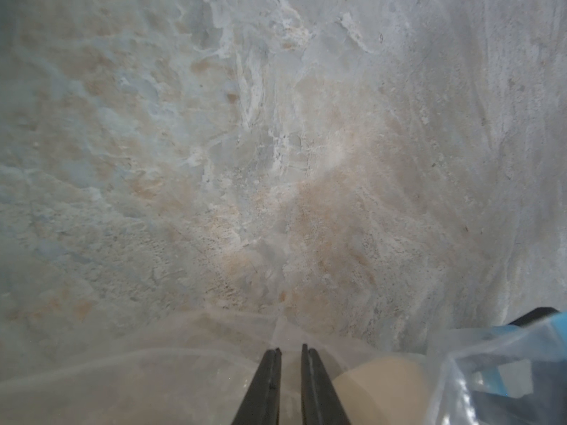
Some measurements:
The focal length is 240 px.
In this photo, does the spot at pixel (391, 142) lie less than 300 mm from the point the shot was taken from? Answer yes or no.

yes

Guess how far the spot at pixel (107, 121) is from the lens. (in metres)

0.097 m

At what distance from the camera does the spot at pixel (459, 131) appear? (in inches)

6.2 in

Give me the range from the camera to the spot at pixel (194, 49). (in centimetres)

10.7 cm

